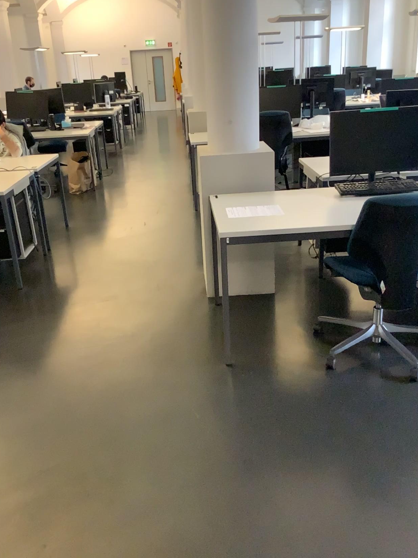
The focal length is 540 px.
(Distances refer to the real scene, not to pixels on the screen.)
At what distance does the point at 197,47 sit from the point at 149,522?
263cm

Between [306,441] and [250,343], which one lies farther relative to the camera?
[250,343]

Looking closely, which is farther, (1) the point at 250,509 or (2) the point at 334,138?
(2) the point at 334,138

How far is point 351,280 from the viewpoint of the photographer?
8.96 ft

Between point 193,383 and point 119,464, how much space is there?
2.09 ft

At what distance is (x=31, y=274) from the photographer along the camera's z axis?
13.8ft

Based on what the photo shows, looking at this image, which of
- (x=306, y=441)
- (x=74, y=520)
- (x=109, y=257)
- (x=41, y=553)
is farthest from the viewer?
(x=109, y=257)

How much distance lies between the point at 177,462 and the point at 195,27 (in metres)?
2.45

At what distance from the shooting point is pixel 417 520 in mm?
1857

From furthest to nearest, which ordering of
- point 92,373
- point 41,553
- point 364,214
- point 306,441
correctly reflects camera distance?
point 92,373
point 364,214
point 306,441
point 41,553

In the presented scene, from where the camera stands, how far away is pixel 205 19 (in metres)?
3.15

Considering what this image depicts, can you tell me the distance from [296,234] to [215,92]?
1.28 metres

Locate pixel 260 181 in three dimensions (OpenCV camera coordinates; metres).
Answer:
(0.33, -0.62, 3.42)

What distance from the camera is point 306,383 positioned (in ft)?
8.69

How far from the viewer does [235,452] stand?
220 centimetres

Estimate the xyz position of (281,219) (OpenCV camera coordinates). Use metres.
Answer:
(0.37, -0.30, 2.73)

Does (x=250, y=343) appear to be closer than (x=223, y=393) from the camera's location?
No

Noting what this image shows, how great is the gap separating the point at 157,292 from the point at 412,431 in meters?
2.00

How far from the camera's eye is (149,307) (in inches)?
140

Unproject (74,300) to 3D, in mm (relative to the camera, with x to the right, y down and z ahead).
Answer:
(-934, 147, 3720)

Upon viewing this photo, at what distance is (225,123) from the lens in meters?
3.36

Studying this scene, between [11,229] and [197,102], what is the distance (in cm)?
170

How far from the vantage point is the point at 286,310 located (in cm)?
342
